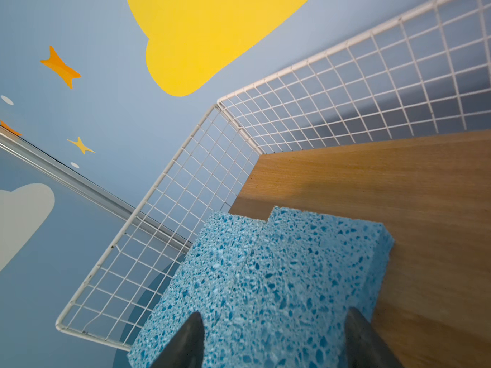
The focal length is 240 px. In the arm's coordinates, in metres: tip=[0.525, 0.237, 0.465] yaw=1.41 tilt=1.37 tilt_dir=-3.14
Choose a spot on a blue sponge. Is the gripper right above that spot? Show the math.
Blue sponge: at (299, 271)
Where the gripper would land: (294, 341)
Gap right in the image ≈ 0.005 m
Gap up in the image ≈ 0.029 m
Image right, in the arm's axes = (cos(yaw), sin(yaw)) = (cos(1.41), sin(1.41)) = (0.160, 0.987)
Image up, in the arm's axes = (-sin(yaw), cos(yaw)) = (-0.987, 0.160)
Move = gap right * image right + gap up * image up = 0.005 * (0.160, 0.987) + 0.029 * (-0.987, 0.160) = (-0.028, 0.010) m
Goal = tip + move = (0.525, 0.237) + (-0.028, 0.010) = (0.497, 0.247) m
Distance to move = sqrt((-0.028)^2 + 0.010^2) = 0.030 m
Lined up (within 0.02 m)? 0.030 >= 0.02, so no
